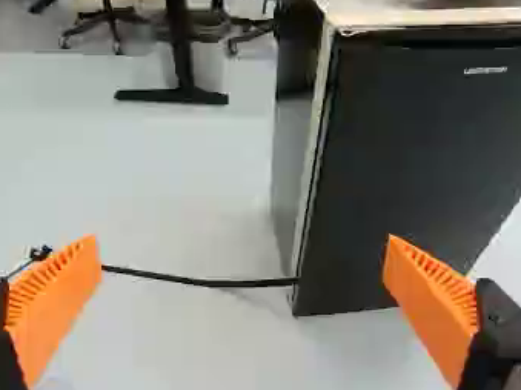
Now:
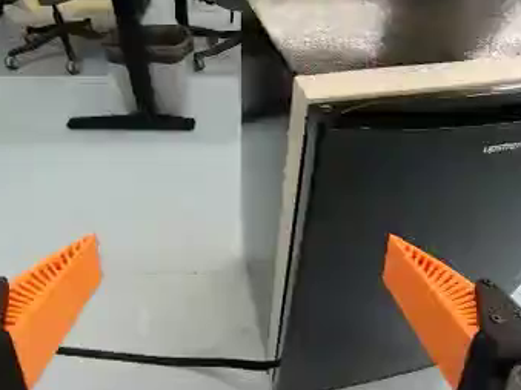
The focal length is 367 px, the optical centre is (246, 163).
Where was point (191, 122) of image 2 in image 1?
[225, 97]
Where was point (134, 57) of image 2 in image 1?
[178, 35]
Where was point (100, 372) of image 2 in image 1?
[146, 287]
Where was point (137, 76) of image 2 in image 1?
[180, 52]
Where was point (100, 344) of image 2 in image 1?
[146, 267]
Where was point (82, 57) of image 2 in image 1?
[126, 40]
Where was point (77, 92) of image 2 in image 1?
[124, 68]
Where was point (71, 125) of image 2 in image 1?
[118, 96]
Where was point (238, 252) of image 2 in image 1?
[265, 202]
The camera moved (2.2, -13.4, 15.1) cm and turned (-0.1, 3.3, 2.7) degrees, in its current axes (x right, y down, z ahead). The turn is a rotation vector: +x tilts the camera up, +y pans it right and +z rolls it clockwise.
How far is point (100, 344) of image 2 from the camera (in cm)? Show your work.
In image 1: (146, 267)
Lens distortion: small
Without the rotation = (146, 267) rotated by (0.1, -3.3, -2.7) degrees = (128, 273)
Shift in y = 273 − 344 = -71 px
Pixels from centre = 273 − 163 = 110 px
Depth = (focal length × move down − pixels from centre × move ahead) / shift = (367 × (-13.4) − 110 × 15.1) / (-71) = (-4917.8 − 1661) / (-71) = -6578.8 / (-71) = 92.7 cm
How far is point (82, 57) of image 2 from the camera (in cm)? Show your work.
In image 1: (126, 40)
Lens distortion: small
Without the rotation = (126, 40) rotated by (0.1, -3.3, -2.7) degrees = (96, 43)
Shift in x = 96 − 82 = 14 px
Pixels from centre = 96 − 246 = -150 px
Depth = (focal length × move right − pixels from centre × move ahead) / shift = (367 × 2.2 − (-150) × 15.1) / 14 = (807.4 − (-2265)) / 14 = 3072.4 / 14 = 219.5 cm
